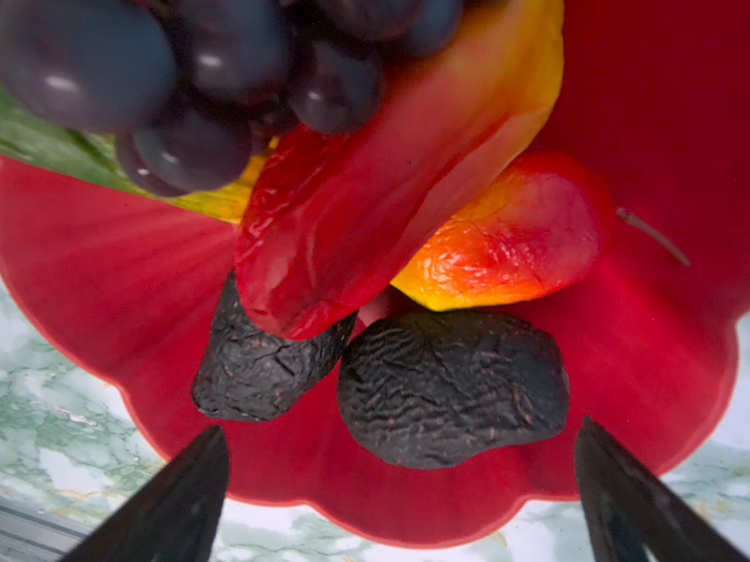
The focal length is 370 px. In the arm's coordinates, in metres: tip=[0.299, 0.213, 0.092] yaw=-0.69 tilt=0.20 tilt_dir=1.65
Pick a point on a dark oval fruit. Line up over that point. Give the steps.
Dark oval fruit: pixel (453, 383)
Going straight down, the gripper lands at: (407, 369)
Gap right in the picture ≈ 0.015 m
Gap up in the picture ≈ -0.002 m
Picture right, in the arm's axes = (cos(yaw), sin(yaw)) = (cos(-0.69), sin(-0.69)) = (0.771, -0.637)
Picture up, in the arm's axes = (-sin(yaw), cos(yaw)) = (0.637, 0.771)
Move = gap right × picture right + gap up × picture up = 0.015 × (0.771, -0.637) + (-0.002) × (0.637, 0.771) = (0.010, -0.011) m
Goal = tip + move = (0.299, 0.213) + (0.010, -0.011) = (0.309, 0.202) m
Distance to move = √(0.010² + (-0.011)²) = 0.015 m
Already lined up (within 0.02 m)? 0.015 < 0.02, so yes
